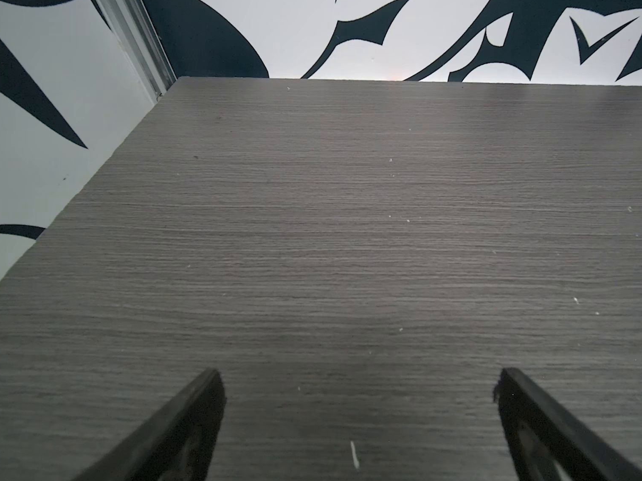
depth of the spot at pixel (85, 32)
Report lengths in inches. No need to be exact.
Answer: 14 inches
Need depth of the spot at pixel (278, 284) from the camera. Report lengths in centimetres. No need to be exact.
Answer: 20 centimetres
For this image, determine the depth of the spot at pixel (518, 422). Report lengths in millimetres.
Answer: 72 millimetres
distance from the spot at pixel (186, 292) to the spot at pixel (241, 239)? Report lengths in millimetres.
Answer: 50 millimetres
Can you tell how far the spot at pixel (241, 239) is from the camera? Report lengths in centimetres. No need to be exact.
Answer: 23 centimetres
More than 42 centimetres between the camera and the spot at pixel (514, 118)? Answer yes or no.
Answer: No
